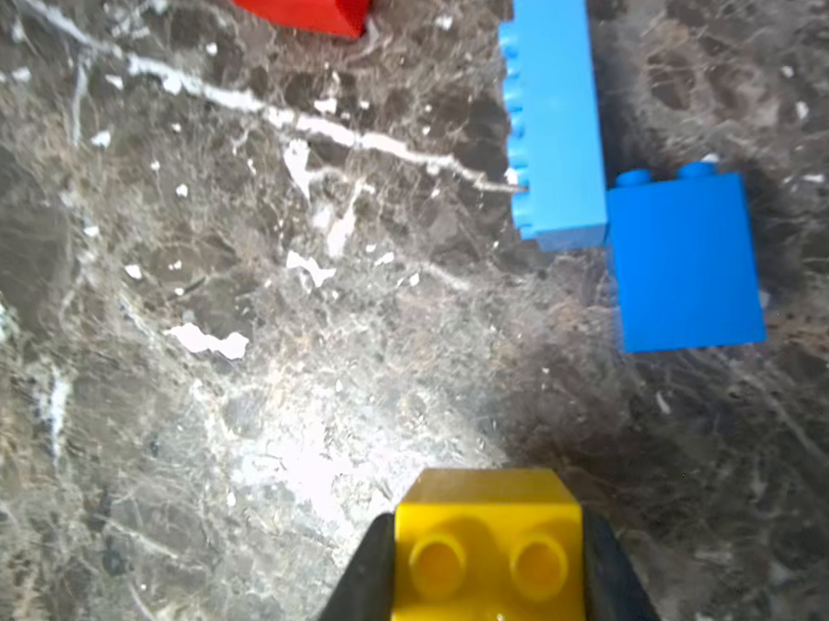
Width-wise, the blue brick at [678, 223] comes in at 0.033 m.
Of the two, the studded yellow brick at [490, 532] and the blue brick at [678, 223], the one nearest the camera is the studded yellow brick.
